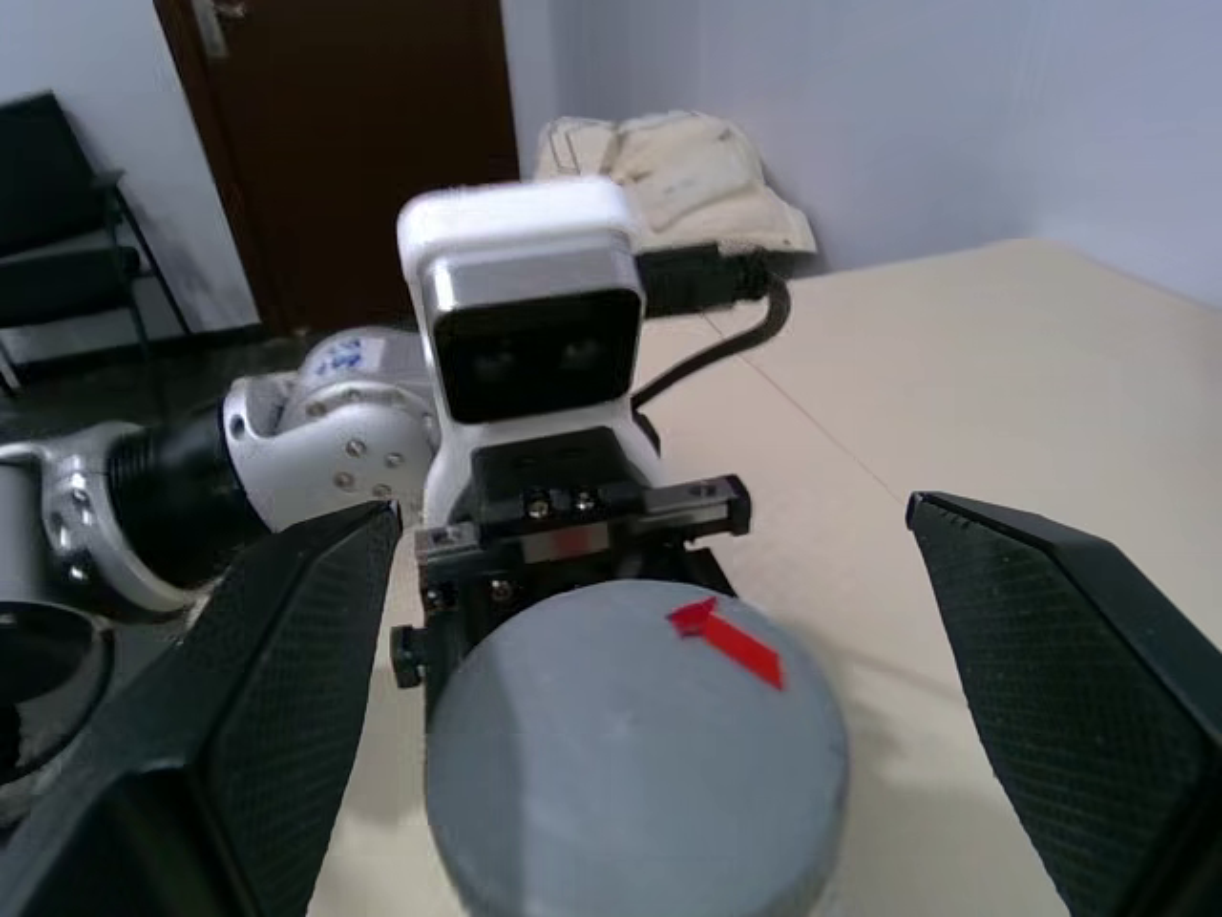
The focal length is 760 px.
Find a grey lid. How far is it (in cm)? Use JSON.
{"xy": [617, 774], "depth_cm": 8.1}
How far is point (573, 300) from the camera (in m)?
0.145
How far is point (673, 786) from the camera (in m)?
0.080
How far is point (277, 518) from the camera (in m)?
0.241
